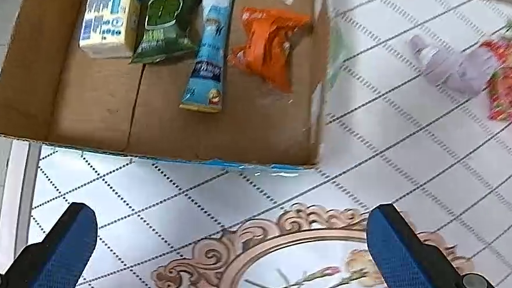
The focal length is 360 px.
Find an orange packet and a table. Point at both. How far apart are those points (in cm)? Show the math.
Orange packet: pixel (268, 45), depth ≈ 36.9 cm
Table: pixel (437, 155), depth ≈ 36.4 cm
Difference across the image ≈ 23.4 cm
Depth difference = 36.9 − 36.4 = 0.5 cm
Straight-line distance = √(difference across the image² + depth difference²) = √(23.4² + 0.5²) = 23.4 cm
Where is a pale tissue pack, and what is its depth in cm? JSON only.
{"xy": [110, 19], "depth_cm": 40.1}
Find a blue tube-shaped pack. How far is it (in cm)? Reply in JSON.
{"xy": [211, 45], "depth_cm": 40.0}
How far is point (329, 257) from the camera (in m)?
0.35
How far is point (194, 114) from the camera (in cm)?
40.7
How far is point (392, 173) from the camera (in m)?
0.37
